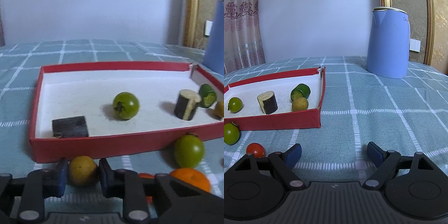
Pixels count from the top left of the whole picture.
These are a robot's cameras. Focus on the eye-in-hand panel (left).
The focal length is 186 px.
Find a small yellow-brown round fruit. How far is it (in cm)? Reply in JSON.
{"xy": [83, 170], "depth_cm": 14.6}
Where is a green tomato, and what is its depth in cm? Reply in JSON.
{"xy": [126, 105], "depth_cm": 21.6}
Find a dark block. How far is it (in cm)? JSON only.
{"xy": [70, 126], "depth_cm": 17.1}
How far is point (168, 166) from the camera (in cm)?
17.2
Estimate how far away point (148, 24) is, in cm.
96.4
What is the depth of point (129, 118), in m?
0.226
